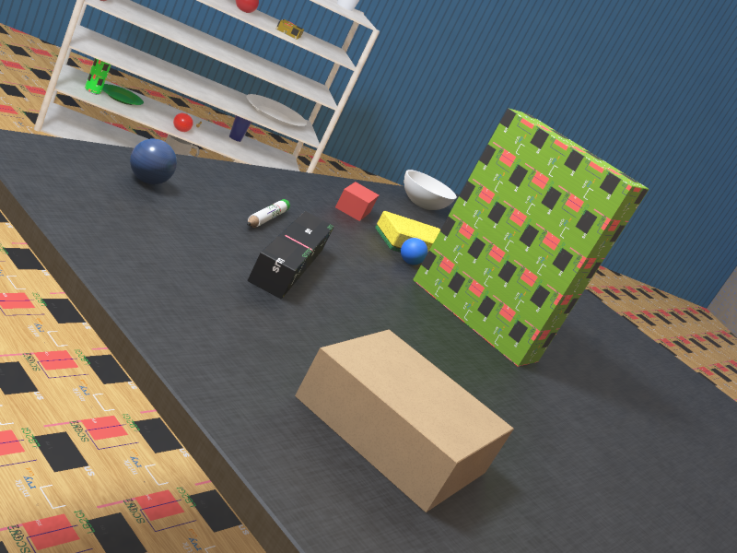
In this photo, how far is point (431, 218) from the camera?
1516 millimetres

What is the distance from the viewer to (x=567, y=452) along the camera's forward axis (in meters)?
0.96

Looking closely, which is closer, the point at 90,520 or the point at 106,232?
the point at 106,232

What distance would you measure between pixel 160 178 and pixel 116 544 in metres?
0.68

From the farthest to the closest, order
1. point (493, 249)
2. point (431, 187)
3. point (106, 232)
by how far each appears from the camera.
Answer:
point (431, 187) → point (493, 249) → point (106, 232)

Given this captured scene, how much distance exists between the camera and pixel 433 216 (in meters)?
1.54

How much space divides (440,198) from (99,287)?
82.0 centimetres

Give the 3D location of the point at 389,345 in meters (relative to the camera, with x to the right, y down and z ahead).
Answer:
(0.021, 0.068, 0.848)

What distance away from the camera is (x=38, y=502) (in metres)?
1.40

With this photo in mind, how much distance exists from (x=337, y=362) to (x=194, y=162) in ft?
1.81

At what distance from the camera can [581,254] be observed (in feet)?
3.45

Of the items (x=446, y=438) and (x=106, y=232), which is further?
(x=106, y=232)

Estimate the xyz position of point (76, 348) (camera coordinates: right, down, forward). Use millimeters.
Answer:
(-620, 153, 1806)

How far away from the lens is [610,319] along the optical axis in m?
1.49

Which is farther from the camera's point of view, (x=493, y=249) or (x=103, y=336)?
(x=493, y=249)

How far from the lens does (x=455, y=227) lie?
45.71 inches

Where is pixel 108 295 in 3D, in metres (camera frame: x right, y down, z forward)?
(-0.245, 0.018, 0.802)

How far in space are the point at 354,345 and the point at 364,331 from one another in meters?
0.18

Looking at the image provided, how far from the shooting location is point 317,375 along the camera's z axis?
782 mm

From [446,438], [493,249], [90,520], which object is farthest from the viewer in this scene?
[90,520]

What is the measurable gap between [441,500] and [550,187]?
47.5 centimetres

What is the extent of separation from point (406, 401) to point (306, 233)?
1.172 feet

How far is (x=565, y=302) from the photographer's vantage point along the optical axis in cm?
108.9
